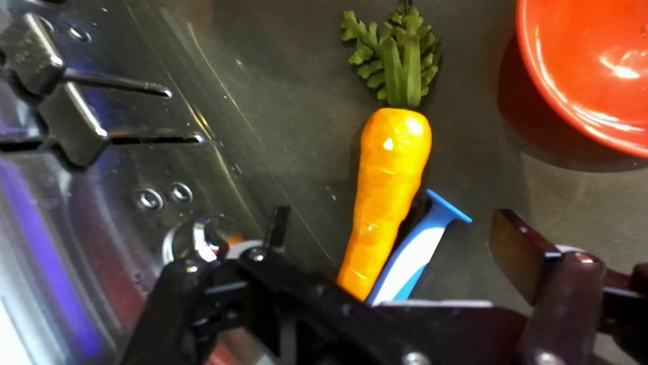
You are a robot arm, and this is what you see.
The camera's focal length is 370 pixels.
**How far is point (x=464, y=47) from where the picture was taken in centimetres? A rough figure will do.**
22 cm

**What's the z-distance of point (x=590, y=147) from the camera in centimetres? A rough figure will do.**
21 cm

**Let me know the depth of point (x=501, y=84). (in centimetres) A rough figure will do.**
22 cm

